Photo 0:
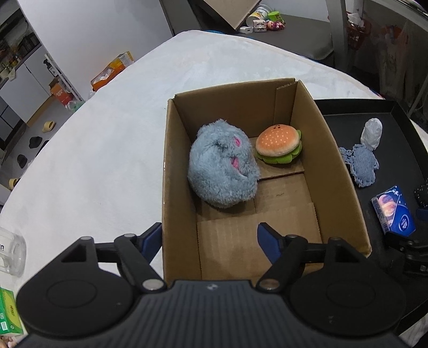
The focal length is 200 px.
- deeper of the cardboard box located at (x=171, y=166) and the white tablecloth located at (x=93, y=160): the white tablecloth
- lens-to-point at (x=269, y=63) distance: 0.369 m
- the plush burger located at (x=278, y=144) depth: 0.217 m
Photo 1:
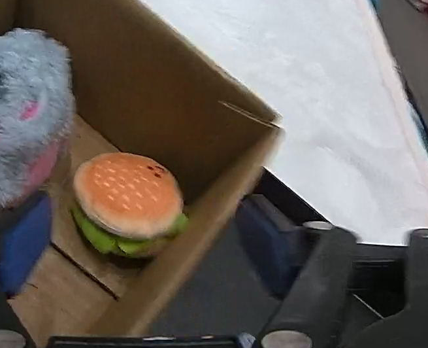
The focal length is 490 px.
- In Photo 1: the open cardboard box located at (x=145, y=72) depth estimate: 0.225 m
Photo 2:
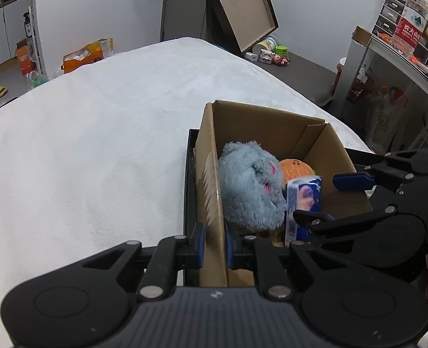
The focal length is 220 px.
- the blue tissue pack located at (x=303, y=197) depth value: 0.216 m
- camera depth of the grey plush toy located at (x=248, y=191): 0.188 m
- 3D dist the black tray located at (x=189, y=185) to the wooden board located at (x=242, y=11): 0.707 m
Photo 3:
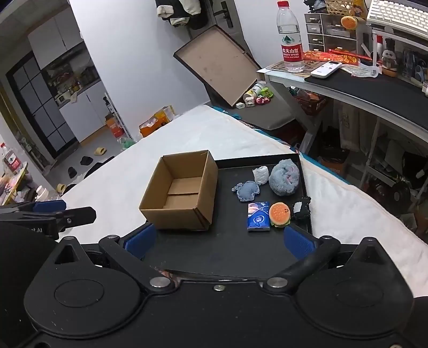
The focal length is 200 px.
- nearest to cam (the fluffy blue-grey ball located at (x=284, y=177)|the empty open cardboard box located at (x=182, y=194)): the fluffy blue-grey ball
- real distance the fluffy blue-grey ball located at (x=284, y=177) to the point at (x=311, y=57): 0.454 m
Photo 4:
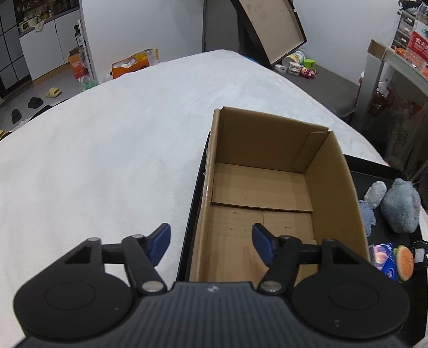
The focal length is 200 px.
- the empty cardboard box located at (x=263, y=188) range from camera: 0.270 m
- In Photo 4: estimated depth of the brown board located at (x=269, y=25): 0.593 m
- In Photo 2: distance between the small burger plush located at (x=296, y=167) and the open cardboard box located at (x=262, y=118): 0.079 m
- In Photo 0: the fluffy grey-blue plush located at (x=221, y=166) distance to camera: 0.192 m
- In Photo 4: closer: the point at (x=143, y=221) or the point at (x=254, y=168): the point at (x=143, y=221)
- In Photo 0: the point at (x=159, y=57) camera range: 0.500 m
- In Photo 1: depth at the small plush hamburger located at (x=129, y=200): 0.221 m
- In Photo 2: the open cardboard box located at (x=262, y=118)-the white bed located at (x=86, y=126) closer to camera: the open cardboard box
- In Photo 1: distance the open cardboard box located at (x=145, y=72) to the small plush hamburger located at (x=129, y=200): 0.060 m
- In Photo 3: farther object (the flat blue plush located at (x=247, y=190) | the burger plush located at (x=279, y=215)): the flat blue plush
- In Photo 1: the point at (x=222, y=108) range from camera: 0.216 m
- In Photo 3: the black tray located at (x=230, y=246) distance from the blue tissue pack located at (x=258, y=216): 0.094 m
